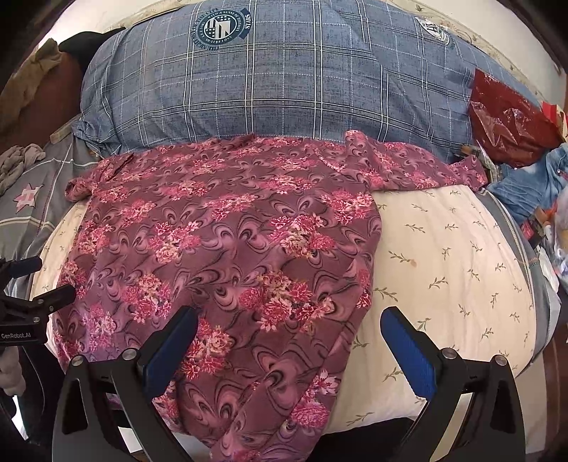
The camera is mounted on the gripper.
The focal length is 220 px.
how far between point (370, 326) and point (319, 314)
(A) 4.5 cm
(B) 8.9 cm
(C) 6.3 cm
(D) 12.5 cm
C
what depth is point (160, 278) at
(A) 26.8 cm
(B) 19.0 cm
B
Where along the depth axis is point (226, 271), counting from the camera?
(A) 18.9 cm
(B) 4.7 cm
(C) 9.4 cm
A
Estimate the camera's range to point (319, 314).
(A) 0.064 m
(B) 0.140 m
B
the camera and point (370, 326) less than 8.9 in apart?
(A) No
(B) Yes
B
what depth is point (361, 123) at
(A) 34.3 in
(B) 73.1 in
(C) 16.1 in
C
